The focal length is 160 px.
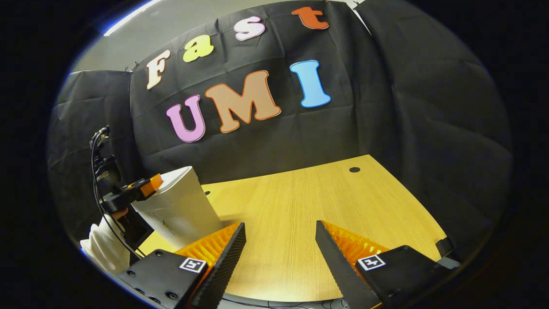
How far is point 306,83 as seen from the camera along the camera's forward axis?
75.2 cm

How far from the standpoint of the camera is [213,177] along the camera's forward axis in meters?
1.002

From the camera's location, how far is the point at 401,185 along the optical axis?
46.5 cm

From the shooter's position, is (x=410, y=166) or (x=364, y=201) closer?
(x=364, y=201)

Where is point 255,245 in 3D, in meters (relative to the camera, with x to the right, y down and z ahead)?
(-0.058, 0.301, 0.402)

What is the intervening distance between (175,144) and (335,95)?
1.012 m

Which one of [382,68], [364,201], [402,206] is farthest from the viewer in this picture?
[382,68]

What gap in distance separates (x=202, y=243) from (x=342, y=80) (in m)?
0.912

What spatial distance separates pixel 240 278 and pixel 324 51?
1.124 metres

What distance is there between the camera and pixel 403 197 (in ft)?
1.315

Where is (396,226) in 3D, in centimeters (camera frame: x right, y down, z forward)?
(34.0, 21.6, 30.5)

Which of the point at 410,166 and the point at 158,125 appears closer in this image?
the point at 410,166

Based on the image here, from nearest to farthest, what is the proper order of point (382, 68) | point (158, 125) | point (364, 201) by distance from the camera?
point (364, 201) < point (382, 68) < point (158, 125)

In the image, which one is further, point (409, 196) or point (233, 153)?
point (233, 153)

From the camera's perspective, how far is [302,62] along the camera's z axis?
71.4cm

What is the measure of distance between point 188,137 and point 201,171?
0.881 feet

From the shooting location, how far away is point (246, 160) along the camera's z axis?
0.935 meters

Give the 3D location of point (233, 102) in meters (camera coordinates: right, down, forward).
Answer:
(-0.223, -0.328, 0.827)

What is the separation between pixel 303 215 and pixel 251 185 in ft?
1.343

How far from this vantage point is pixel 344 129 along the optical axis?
80.3cm

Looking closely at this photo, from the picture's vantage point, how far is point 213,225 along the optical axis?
17.55 inches

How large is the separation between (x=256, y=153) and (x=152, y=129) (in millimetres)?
785

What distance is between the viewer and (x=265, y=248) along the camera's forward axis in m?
0.381
